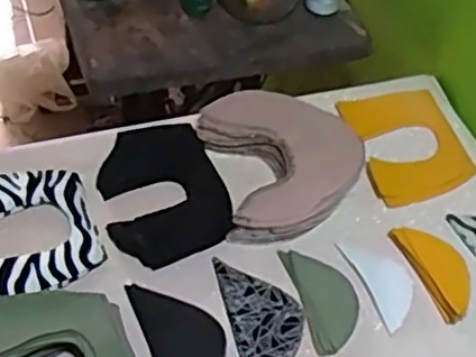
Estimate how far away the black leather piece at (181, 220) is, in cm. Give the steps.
Opposite edges: (164, 124), (164, 267)
Real size: about 15.5 cm
Size in pixels = 267 - 124 = 143 px
Focal length: about 730 px
Distance from the camera = focal length * real size / size in pixels = 730 * 15.5 / 143 = 79.1 cm
